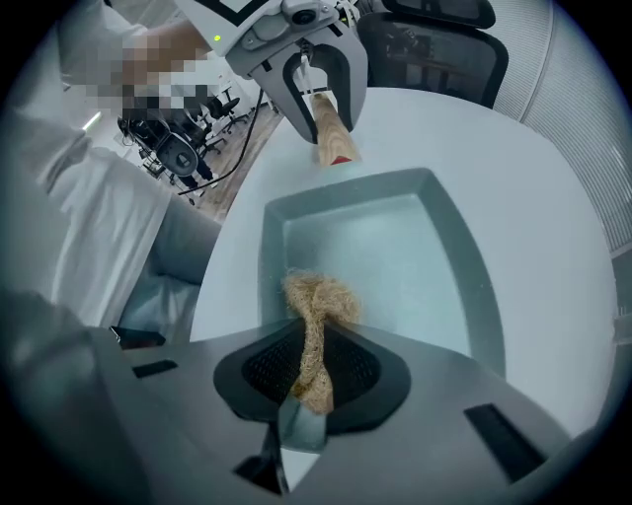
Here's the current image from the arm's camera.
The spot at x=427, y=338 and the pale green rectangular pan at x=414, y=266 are 56 millimeters apart.
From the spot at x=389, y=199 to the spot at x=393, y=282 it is 76 millimeters.
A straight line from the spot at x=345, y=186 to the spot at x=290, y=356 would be 133 millimeters long.
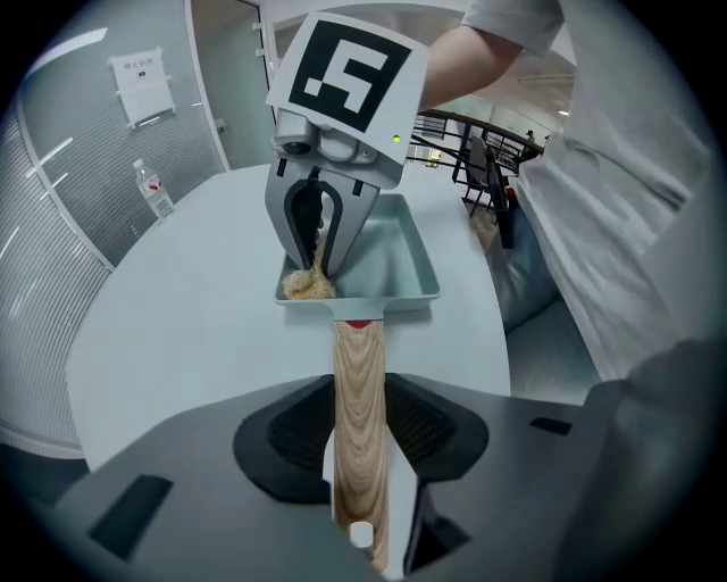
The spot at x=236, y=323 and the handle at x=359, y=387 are 163 millimeters apart.
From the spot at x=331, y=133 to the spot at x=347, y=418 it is 183 millimeters.
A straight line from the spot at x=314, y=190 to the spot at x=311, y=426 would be 193 millimeters long.
